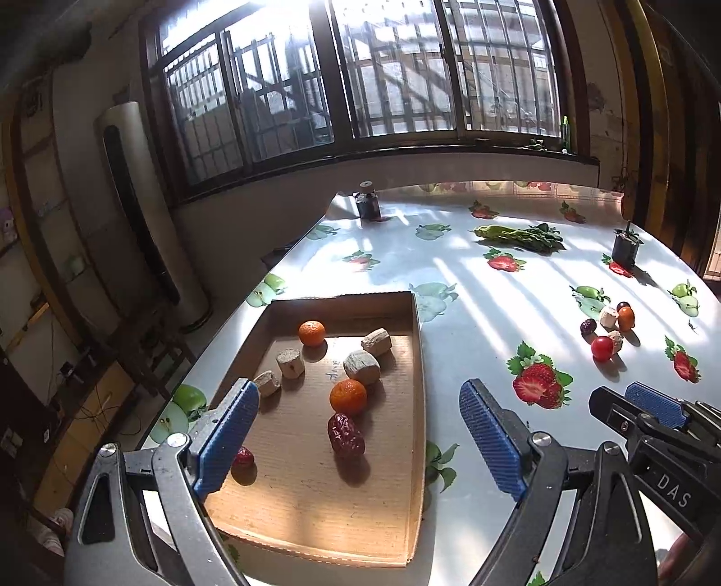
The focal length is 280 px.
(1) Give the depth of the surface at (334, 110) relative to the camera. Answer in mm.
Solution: about 1234 mm
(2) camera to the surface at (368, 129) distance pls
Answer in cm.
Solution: about 128.7 cm
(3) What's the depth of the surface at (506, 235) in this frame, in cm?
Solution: about 48.3 cm
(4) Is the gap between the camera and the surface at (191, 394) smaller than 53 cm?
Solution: yes
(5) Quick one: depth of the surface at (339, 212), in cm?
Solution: about 72.9 cm
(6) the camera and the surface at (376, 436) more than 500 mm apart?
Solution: no
